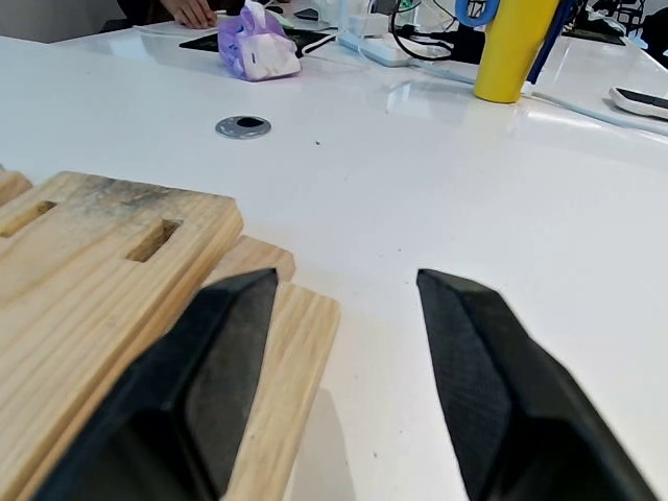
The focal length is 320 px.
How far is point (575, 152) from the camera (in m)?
0.347
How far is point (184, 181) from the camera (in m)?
0.266
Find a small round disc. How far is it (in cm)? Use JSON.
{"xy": [237, 127], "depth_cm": 34.3}
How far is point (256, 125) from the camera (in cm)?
35.1
